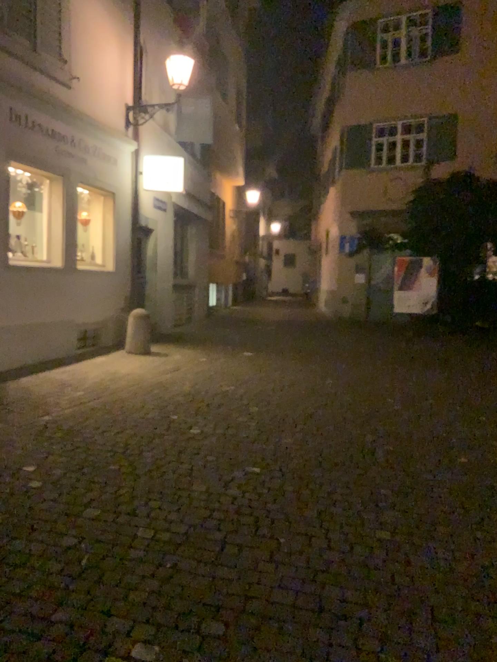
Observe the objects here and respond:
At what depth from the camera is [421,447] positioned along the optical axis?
15.8ft

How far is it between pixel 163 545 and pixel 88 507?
619mm

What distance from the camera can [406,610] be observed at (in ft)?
8.30

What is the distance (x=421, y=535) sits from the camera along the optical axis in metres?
3.23

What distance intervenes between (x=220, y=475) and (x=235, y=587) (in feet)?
4.22

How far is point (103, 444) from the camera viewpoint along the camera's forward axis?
427 cm

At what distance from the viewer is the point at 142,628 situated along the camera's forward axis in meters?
2.29

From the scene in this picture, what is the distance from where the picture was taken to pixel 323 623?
7.86ft

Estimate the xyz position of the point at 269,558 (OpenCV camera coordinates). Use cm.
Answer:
(11, 121, 287)

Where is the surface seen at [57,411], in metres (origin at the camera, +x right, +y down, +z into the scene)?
(-1.69, 0.78, 4.94)

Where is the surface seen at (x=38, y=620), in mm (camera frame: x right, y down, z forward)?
(-856, 1220, 2281)

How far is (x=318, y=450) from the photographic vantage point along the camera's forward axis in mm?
4539

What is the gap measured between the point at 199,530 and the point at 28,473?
1.32 m

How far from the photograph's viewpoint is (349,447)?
4668 mm

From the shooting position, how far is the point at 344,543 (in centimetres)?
308
